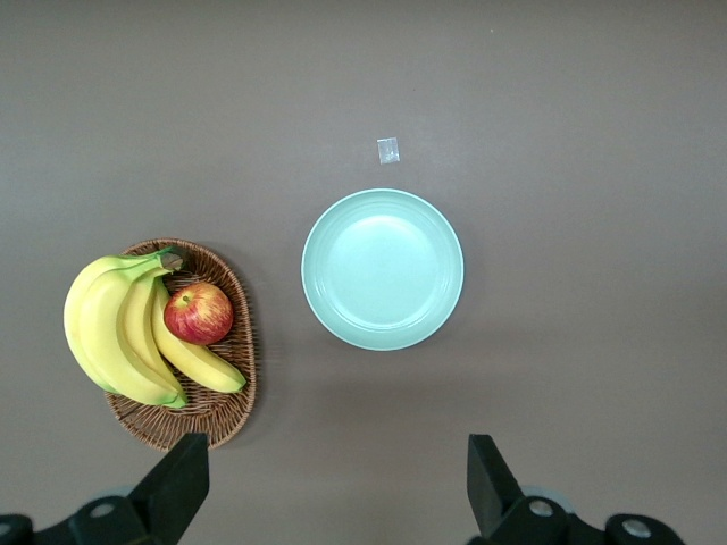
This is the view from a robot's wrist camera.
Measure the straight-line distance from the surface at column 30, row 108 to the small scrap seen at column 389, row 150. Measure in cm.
47.0 centimetres

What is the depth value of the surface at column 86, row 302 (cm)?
47.5 centimetres

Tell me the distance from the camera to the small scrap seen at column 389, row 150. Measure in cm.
54.3 centimetres

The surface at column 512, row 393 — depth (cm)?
56.3 centimetres

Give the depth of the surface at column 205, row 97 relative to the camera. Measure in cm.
55.1 centimetres

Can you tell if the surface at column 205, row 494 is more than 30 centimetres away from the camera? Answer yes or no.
No

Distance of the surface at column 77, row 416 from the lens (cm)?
60.7 centimetres

